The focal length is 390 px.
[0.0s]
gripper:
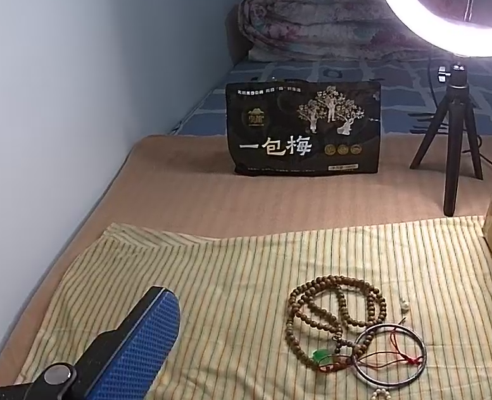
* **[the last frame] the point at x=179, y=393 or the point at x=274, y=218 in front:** point at x=179, y=393
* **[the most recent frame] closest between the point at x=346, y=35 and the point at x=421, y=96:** point at x=421, y=96
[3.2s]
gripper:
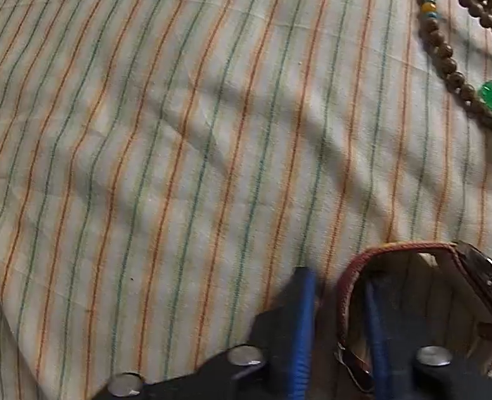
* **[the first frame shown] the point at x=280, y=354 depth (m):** 0.352
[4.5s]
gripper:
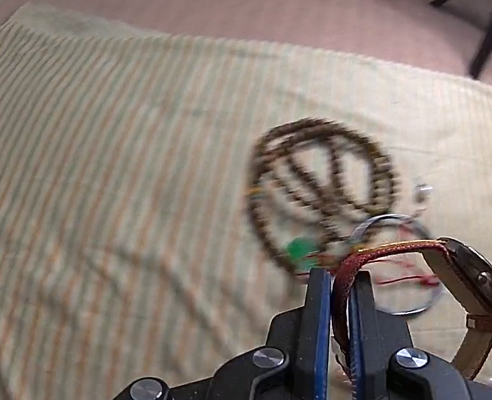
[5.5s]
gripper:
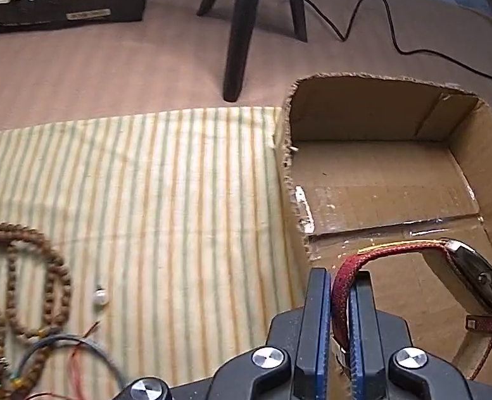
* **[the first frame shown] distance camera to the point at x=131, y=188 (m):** 0.634
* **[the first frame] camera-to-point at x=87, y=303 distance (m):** 0.430
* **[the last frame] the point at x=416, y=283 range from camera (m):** 0.237
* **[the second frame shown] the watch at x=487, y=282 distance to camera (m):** 0.099
